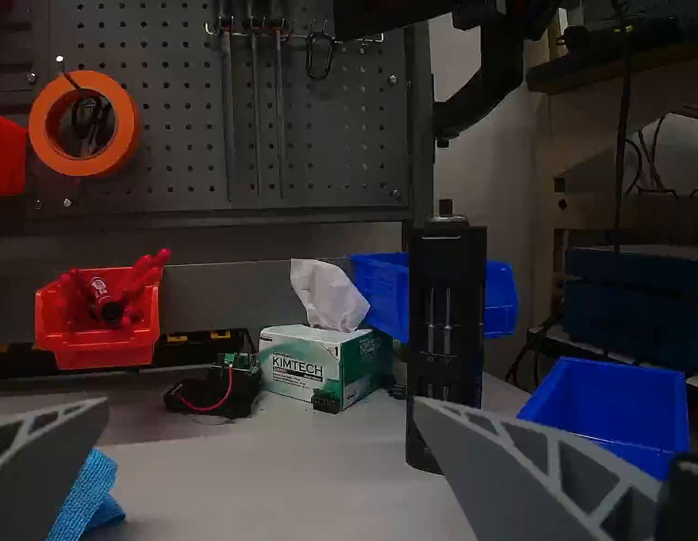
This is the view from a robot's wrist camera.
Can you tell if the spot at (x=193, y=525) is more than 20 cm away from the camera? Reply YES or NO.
YES
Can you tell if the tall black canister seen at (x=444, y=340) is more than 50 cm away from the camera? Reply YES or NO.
NO
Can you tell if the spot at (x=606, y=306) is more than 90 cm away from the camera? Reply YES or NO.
NO
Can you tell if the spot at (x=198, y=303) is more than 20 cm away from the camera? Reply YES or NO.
YES
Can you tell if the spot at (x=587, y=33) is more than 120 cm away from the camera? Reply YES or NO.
NO
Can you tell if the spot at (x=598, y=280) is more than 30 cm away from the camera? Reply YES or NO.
YES
